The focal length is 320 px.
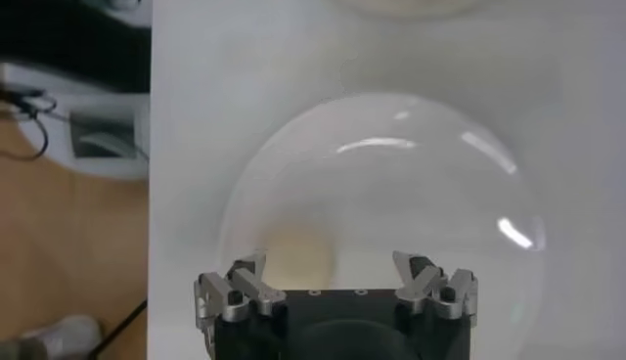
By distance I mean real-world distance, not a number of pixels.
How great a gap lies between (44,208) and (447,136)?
1.278m

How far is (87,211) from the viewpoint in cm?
106.3

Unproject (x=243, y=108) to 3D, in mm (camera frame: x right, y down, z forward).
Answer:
(-74, -80, 329)

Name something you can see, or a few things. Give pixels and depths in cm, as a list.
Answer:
- pale bun (298, 257): 32.7 cm

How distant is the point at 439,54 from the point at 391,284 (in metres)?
0.243

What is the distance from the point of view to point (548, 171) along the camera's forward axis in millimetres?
334

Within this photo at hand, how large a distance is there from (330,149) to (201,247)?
0.164 meters

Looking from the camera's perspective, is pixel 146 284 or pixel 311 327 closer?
pixel 311 327

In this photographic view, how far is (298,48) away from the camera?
331 millimetres

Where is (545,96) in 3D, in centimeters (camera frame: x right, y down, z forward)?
(24.2, -9.4, 33.5)

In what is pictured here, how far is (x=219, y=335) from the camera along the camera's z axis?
0.452 ft

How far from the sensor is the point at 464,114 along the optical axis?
0.332m

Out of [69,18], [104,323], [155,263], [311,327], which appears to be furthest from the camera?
[104,323]

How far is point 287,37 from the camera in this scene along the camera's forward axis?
33.1cm

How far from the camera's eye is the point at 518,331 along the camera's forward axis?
1.080 ft

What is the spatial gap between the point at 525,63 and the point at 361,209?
0.762 ft

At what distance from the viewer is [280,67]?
331 millimetres

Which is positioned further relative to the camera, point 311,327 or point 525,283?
point 525,283
